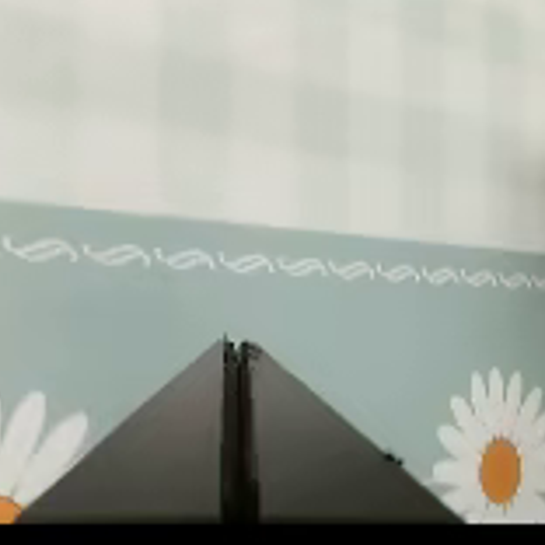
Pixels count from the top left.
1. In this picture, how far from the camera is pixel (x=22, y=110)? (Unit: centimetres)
33.9cm
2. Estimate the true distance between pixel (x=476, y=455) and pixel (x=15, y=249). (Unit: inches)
11.6in
